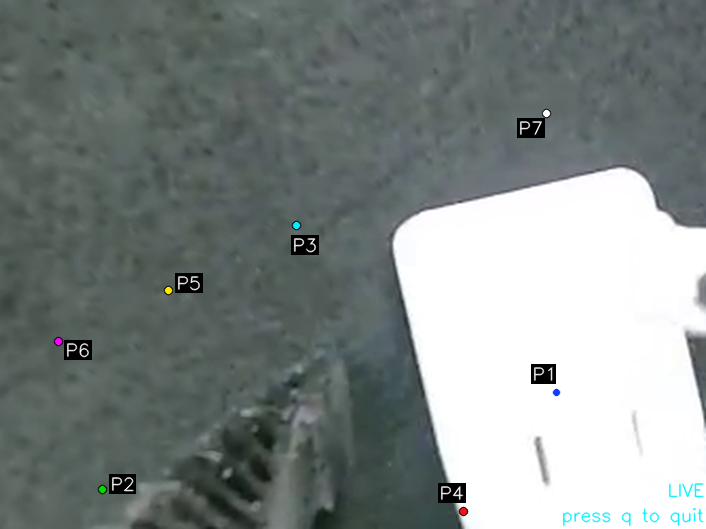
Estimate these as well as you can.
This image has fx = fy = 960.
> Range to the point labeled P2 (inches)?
approx. 5.2 in
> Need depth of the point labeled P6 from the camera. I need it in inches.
approx. 5.2 in
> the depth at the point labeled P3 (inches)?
approx. 5.3 in
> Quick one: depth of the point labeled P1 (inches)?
approx. 5.0 in
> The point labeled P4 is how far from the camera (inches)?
approx. 5.2 in
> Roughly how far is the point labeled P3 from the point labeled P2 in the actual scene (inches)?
approx. 1.7 in
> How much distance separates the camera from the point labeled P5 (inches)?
approx. 5.2 in
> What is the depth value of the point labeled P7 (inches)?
approx. 5.5 in
